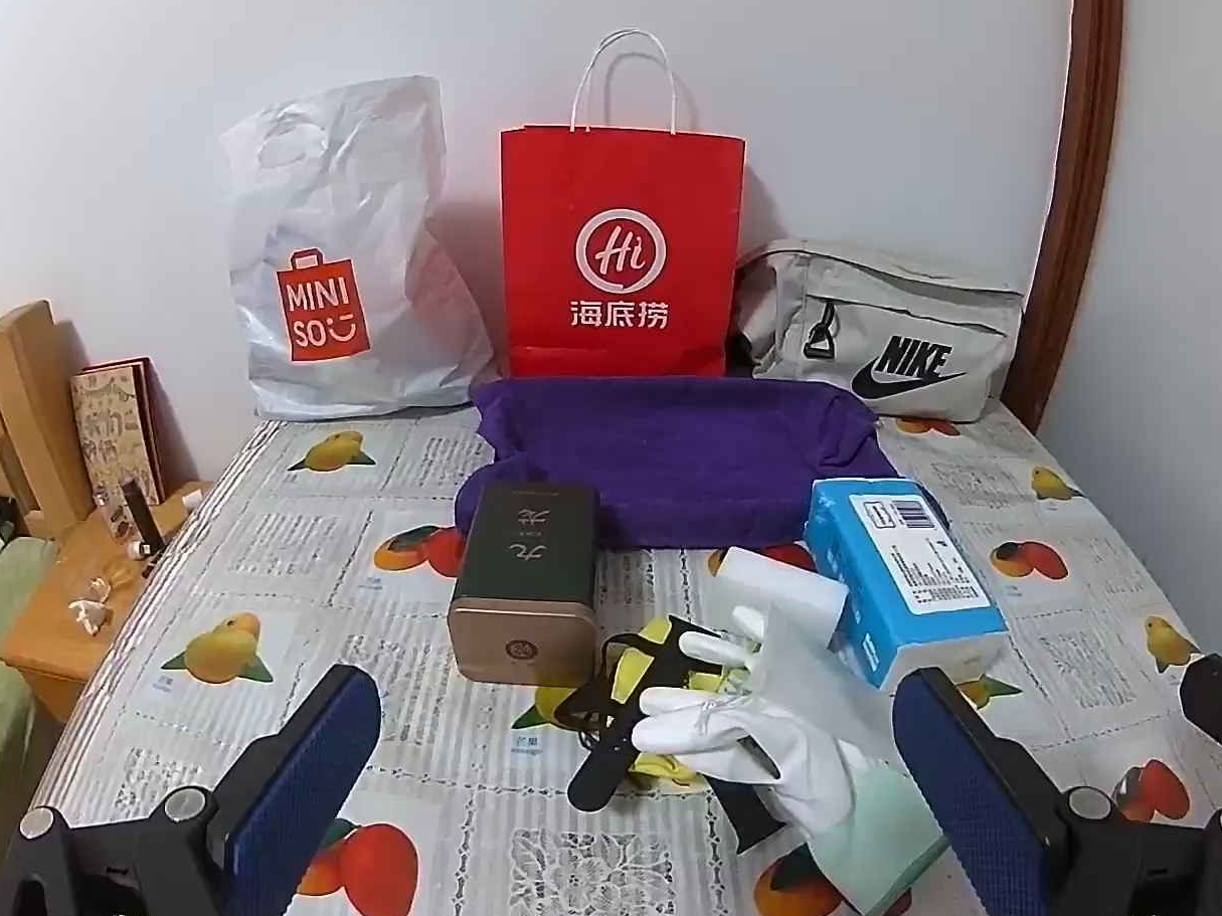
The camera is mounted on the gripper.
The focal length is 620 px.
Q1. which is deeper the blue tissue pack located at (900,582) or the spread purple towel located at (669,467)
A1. spread purple towel

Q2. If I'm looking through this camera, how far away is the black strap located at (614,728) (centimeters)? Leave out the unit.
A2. 29.8

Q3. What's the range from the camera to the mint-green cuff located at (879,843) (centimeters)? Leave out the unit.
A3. 25.8

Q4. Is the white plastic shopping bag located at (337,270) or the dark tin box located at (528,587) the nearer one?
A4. dark tin box

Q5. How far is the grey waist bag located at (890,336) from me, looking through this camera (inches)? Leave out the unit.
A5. 23.8

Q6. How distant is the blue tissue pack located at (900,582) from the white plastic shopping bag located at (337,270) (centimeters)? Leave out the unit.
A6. 49.9

